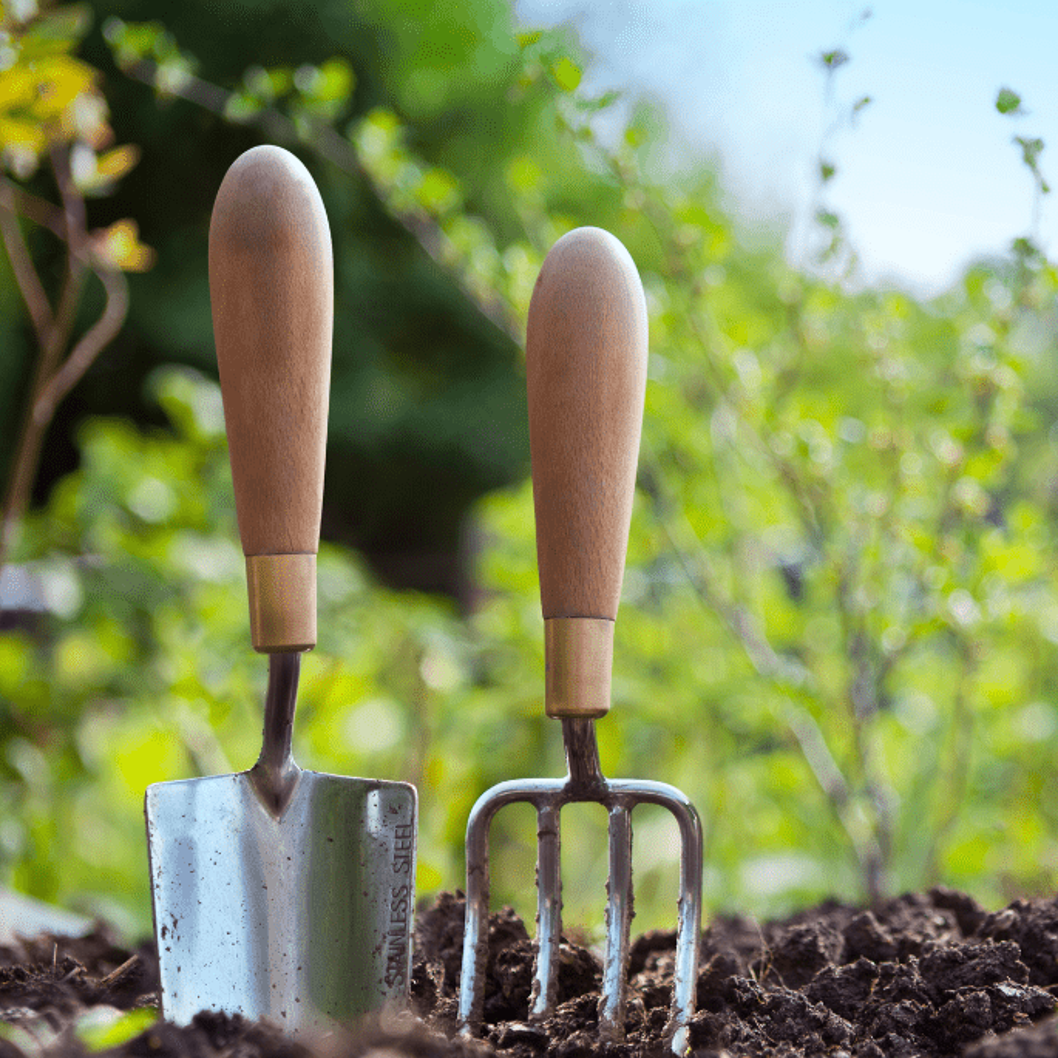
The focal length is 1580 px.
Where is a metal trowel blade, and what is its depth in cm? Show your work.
Location: (283, 896)
Opposite edges: (155, 896), (411, 899)
Apparent span = √((411 - 155)² + (899 - 896)²) = 256 px
Real span ≈ 7.5 cm
Distance from the camera = focal length · real span / apparent span = 1580 · 7.5 / 256 = 46.3 cm
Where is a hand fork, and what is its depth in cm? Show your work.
Location: (583, 623)
Opposite edges: (583, 227), (603, 1032)
Apparent span = √((603 - 583)² + (1032 - 227)²) = 805 px
Real span ≈ 22.3 cm
Distance from the camera = focal length · real span / apparent span = 1580 · 22.3 / 805 = 43.8 cm
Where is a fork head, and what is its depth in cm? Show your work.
Location: (617, 885)
Opposite edges: (573, 717), (603, 1037)
Apparent span = √((603 - 573)² + (1037 - 717)²) = 321 px
Real span ≈ 9.2 cm
Distance from the camera = focal length · real span / apparent span = 1580 · 9.2 / 321 = 45.3 cm
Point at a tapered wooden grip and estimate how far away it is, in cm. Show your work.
Location: (275, 379)
Opposite edges: (264, 147), (284, 646)
Apparent span = √((284 - 264)² + (646 - 147)²) = 499 px
Real span ≈ 14.3 cm
Distance from the camera = focal length · real span / apparent span = 1580 · 14.3 / 499 = 45.3 cm
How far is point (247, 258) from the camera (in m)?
0.441
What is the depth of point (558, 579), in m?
0.440
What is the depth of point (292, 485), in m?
0.458
